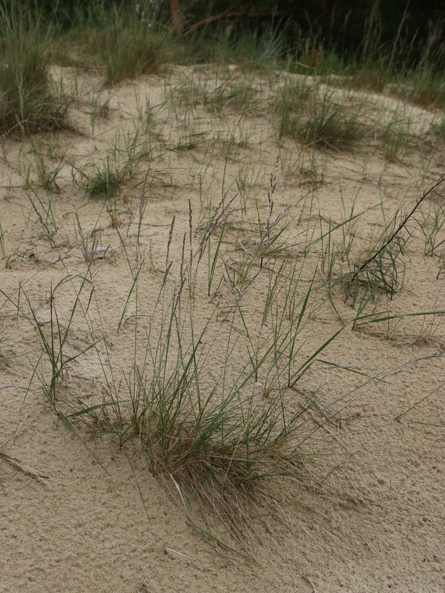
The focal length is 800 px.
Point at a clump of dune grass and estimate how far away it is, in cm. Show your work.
Position in the image: (316, 116)
Edge pixels: (277, 99), (362, 137)
Apparent size = √((362 − 277)² + (137 − 99)²) = 93 px
Real size ≈ 46.0 cm
Depth = focal length × real size ÷ apparent size = 800 × 46.0 ÷ 93 = 395.7 cm
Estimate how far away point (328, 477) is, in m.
2.329
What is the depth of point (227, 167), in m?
3.617
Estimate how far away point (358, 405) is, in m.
2.506
